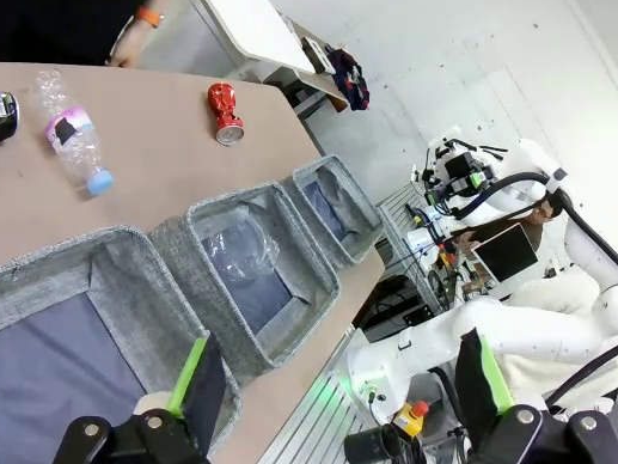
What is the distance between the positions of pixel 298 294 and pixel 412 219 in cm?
156.8

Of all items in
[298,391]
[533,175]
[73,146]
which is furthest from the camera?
[533,175]

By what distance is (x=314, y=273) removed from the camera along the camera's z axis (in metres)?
0.737

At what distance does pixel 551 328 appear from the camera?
809mm

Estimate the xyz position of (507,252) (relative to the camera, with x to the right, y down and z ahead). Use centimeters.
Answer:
(134.3, 14.2, 273.6)

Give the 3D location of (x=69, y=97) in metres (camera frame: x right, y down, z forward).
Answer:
(-0.297, -0.166, 0.465)

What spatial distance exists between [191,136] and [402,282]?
1.691 metres

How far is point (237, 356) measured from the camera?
1.614 feet

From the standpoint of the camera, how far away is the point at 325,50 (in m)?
2.802

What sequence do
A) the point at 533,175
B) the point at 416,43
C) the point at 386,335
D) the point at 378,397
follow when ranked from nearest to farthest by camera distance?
the point at 533,175
the point at 378,397
the point at 386,335
the point at 416,43

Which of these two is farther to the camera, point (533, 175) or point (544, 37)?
point (544, 37)

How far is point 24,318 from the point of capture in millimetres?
334

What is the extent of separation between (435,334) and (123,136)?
0.766m

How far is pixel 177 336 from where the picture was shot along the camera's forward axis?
1.385ft

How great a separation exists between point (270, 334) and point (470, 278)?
2.147 m

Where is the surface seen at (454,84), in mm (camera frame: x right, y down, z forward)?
(1195, -1214, 3296)

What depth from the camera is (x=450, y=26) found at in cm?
319.2

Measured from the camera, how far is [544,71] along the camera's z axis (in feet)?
9.868

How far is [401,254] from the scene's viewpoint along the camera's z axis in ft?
6.346

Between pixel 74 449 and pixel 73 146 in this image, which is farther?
pixel 73 146

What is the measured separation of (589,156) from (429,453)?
297.5 cm

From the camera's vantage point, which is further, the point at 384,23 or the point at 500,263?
the point at 384,23

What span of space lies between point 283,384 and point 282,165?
0.510 m
